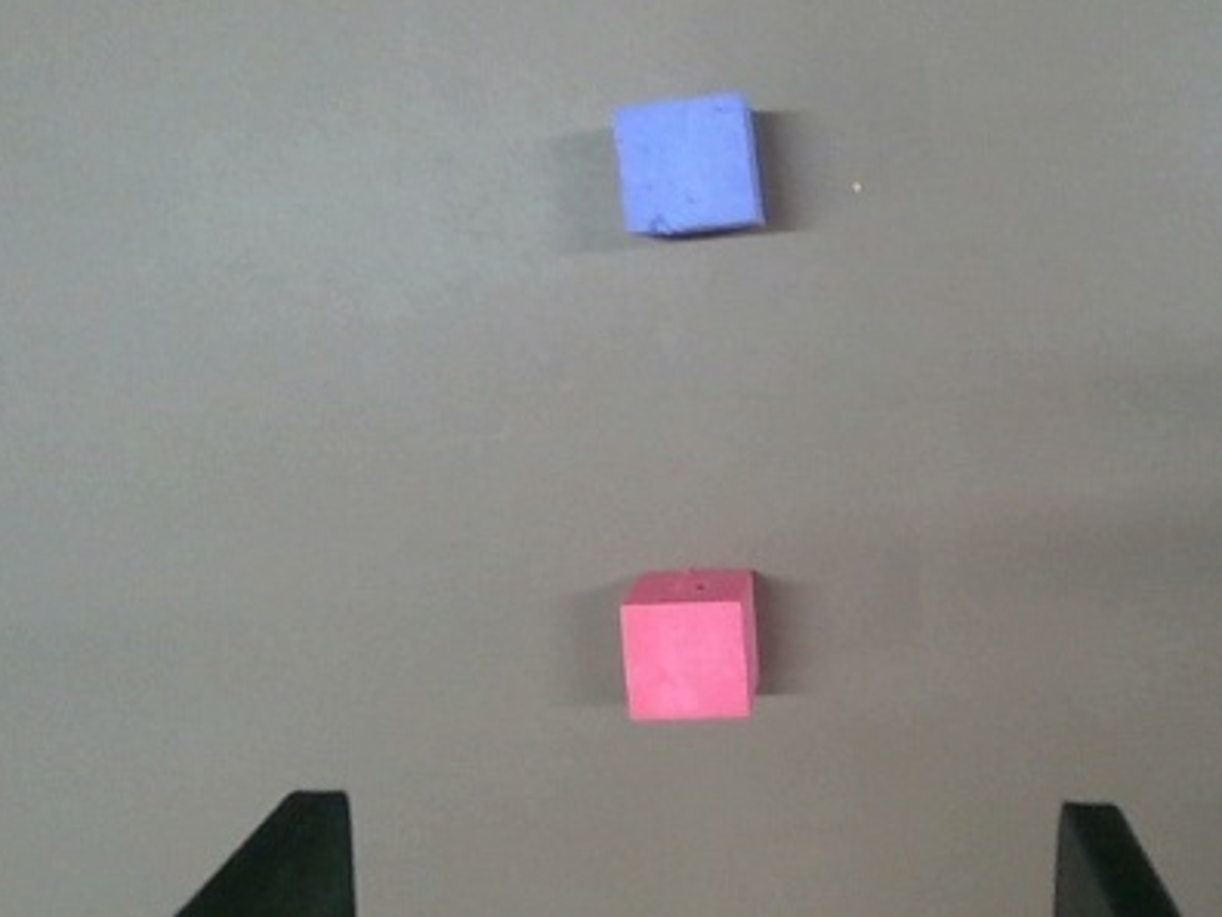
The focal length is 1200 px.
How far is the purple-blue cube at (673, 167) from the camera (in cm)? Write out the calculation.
True span ≈ 6.2 cm
Edges: (622, 174), (754, 158)
Span in pixels = √((754 - 622)² + (174 - 158)²) = 133 px
Depth = focal length × true span / span in pixels = 1200 × 6.2 / 133 = 55.9 cm
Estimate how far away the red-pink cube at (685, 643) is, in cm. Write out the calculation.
True span ≈ 6.4 cm
Edges: (624, 643), (754, 643)
Span in pixels = 754 - 624 = 130 px
Depth = focal length × true span / span in pixels = 1200 × 6.4 / 130 = 59.1 cm
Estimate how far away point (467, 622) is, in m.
0.654
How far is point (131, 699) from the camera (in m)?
0.670
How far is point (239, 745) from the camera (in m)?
0.671
